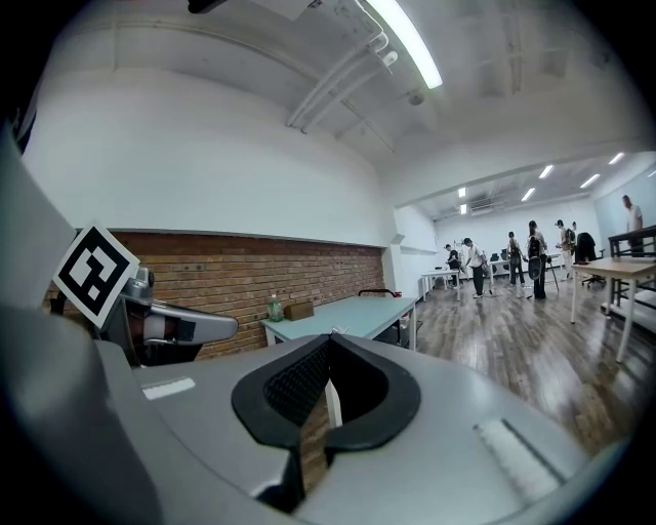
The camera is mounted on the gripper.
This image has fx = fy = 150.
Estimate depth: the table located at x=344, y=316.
43.0 inches
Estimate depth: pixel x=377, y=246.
89.8 inches
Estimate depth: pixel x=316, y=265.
62.4 inches
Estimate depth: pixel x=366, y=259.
88.1 inches
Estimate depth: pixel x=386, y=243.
97.6 inches
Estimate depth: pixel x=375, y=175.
103.4 inches
